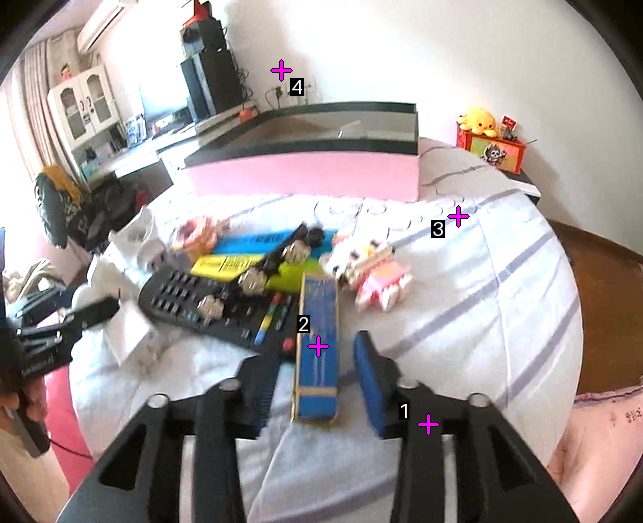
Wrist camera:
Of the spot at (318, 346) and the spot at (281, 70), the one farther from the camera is the spot at (281, 70).
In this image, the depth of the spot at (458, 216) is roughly 18.2 cm.
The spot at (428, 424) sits 5.6 cm from the camera.
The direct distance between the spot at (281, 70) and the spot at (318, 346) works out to 141.7 cm.
